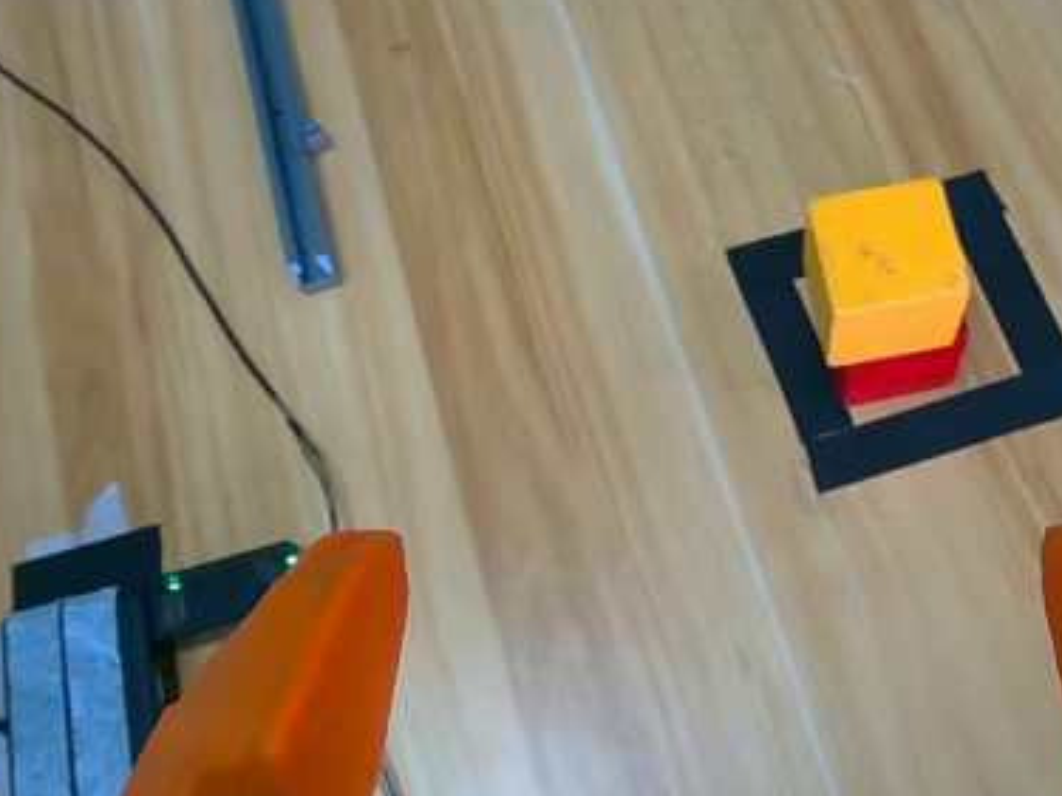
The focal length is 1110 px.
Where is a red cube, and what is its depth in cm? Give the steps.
Pixel: (924, 369)
Edges: (842, 395), (965, 350)
Span in pixels = √((965 − 842)² + (395 − 350)²) = 131 px
Real span ≈ 4.3 cm
Distance = focal length × real span ÷ span in pixels = 1110 × 4.3 ÷ 131 = 36.4 cm
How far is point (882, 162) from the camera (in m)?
0.423
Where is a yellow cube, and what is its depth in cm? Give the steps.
Pixel: (882, 256)
Edges: (870, 191), (900, 353)
Span in pixels = √((900 − 870)² + (353 − 191)²) = 165 px
Real span ≈ 4.9 cm
Distance = focal length × real span ÷ span in pixels = 1110 × 4.9 ÷ 165 = 33.0 cm
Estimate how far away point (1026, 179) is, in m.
0.416
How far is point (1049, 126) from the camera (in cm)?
42.3
